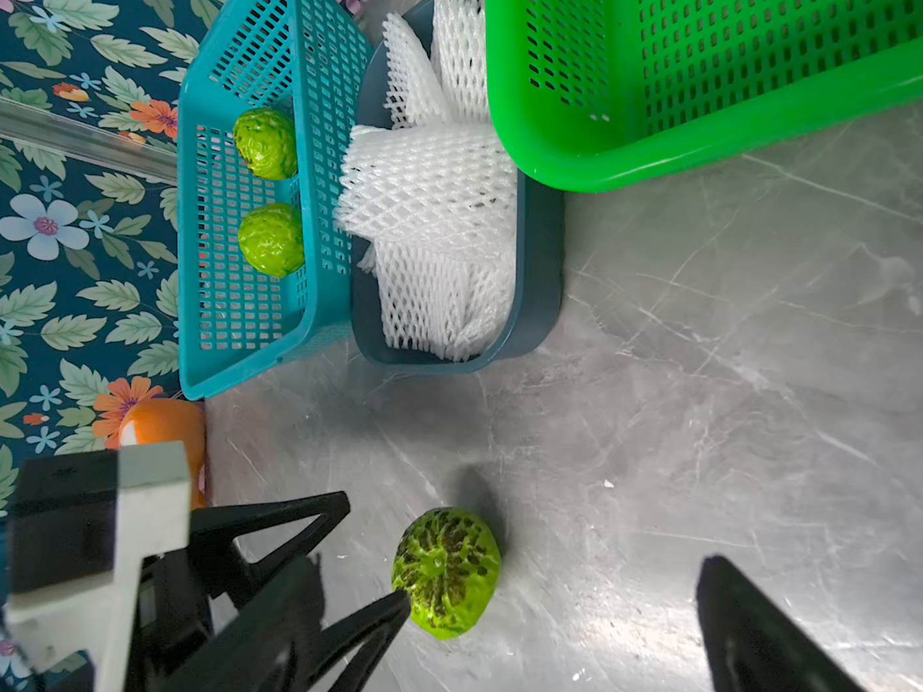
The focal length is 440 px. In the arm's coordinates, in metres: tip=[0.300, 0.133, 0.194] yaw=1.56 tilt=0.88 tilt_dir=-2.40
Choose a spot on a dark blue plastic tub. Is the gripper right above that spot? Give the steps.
Dark blue plastic tub: pixel (540, 203)
Spot straight below the gripper: (722, 471)
Gap right in the image ≈ -0.081 m
Gap up in the image ≈ 0.143 m
Image right, in the arm's axes = (cos(yaw), sin(yaw)) = (cos(1.56), sin(1.56)) = (0.011, 1.000)
Image up, in the arm's axes = (-sin(yaw), cos(yaw)) = (-1.000, 0.011)
Move = gap right × image right + gap up × image up = -0.081 × (0.011, 1.000) + 0.143 × (-1.000, 0.011) = (-0.144, -0.079) m
Target = tip + move = (0.300, 0.133) + (-0.144, -0.079) = (0.156, 0.054) m
Length of the move = √((-0.144)² + (-0.079)²) = 0.164 m
Lined up (within 0.02 m)? 0.164 ≥ 0.02, so no
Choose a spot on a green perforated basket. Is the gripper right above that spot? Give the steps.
Green perforated basket: pixel (672, 55)
Spot straight below the gripper: (722, 471)
Gap right in the image ≈ -0.012 m
Gap up in the image ≈ 0.224 m
Image right, in the arm's axes = (cos(yaw), sin(yaw)) = (cos(1.56), sin(1.56)) = (0.011, 1.000)
Image up, in the arm's axes = (-sin(yaw), cos(yaw)) = (-1.000, 0.011)
Move = gap right × image right + gap up × image up = -0.012 × (0.011, 1.000) + 0.224 × (-1.000, 0.011) = (-0.224, -0.010) m
Target = tip + move = (0.300, 0.133) + (-0.224, -0.010) = (0.076, 0.123) m
Length of the move = √((-0.224)² + (-0.010)²) = 0.224 m
Lined up (within 0.02 m)? 0.224 ≥ 0.02, so no
